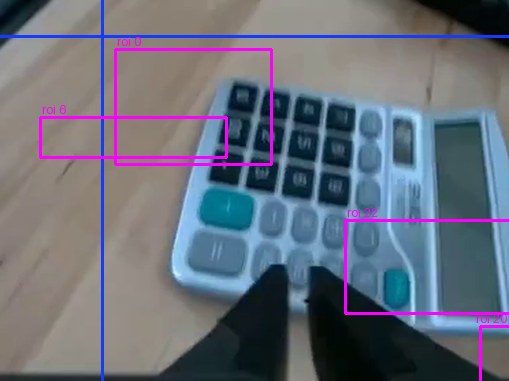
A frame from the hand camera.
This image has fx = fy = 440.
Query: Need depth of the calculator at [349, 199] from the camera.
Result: Approximately 204 mm
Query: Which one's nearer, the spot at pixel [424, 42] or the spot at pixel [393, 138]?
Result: The spot at pixel [393, 138]
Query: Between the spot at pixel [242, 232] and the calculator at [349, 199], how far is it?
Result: Approximately 53 mm
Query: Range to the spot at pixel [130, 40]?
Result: Approximately 248 mm
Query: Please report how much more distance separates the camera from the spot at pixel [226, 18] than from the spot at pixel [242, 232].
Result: Approximately 89 mm
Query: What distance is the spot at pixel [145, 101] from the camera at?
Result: Approximately 231 mm
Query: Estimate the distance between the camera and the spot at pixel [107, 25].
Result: Approximately 249 mm
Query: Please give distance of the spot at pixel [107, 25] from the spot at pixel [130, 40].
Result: Approximately 16 mm
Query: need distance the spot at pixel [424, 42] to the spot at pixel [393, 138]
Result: Approximately 121 mm
